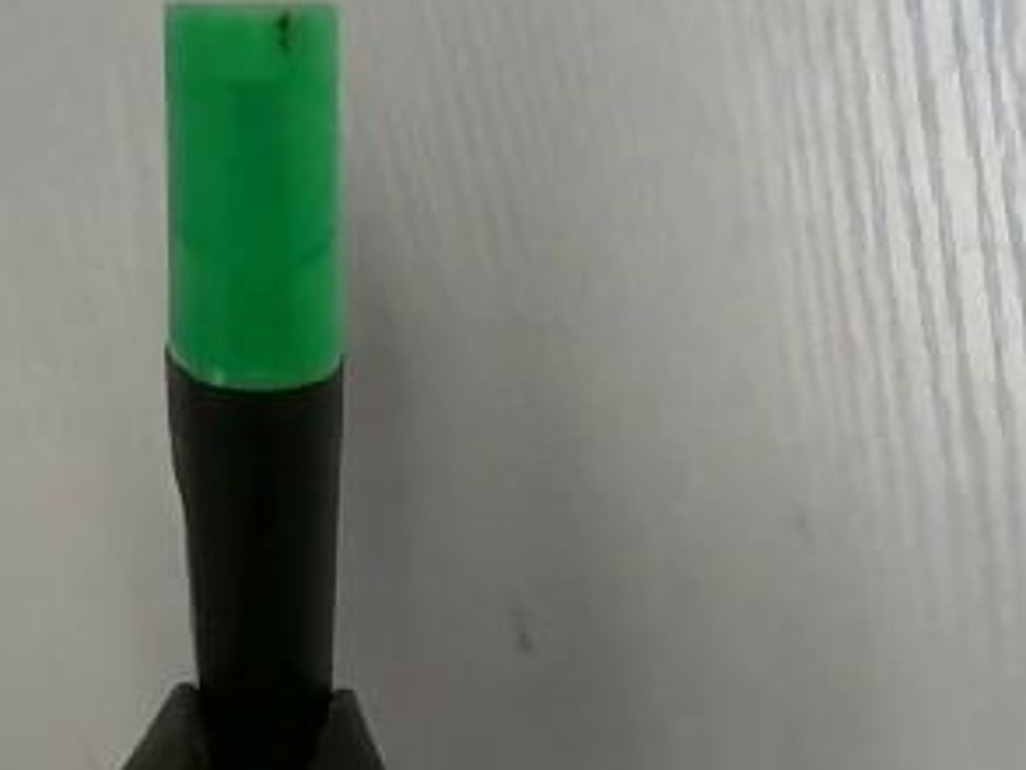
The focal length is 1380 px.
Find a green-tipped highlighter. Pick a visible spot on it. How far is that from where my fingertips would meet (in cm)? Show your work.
Where the fingertips would meet: pixel (271, 723), depth ~ 14.9 cm
Green-tipped highlighter: pixel (253, 278), depth ~ 10.8 cm
Ahead = object depth - fingertip depth = 10.8 - 14.9 = -4.1 cm
Right of the fingertips ~ 0.0 cm
Down from the fingertips ~ -4.0 cm
Distance = sqrt(ahead**2 + right**2 + down**2) = sqrt((-4.1)**2 + 0.0**2 + (-4.0)**2) = 5.7 cm
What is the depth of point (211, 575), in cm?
12.5
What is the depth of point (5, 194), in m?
0.259
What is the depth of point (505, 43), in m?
0.229
